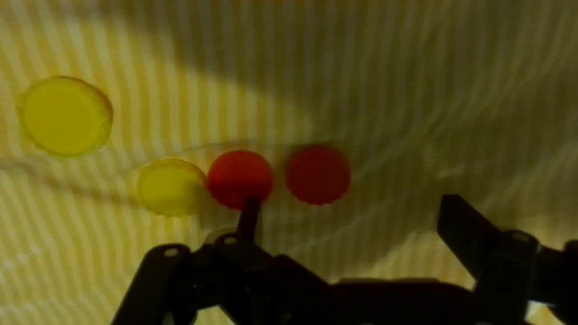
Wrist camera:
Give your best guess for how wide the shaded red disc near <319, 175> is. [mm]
30 mm
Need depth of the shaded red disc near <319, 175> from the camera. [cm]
15 cm
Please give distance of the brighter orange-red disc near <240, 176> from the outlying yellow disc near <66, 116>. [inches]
3 in
